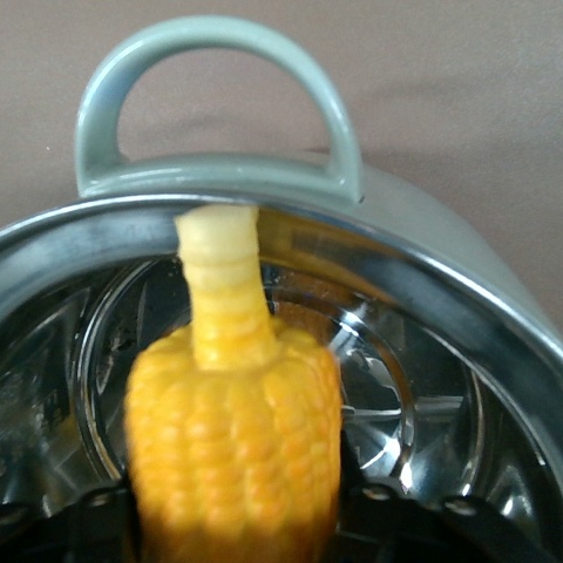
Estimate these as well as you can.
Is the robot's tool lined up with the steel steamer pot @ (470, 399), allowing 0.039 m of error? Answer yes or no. no
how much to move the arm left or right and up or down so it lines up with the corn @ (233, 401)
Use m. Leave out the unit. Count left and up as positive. 0.001, 0.038
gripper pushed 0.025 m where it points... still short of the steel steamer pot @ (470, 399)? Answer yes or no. no
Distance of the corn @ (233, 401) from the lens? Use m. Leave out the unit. 0.107
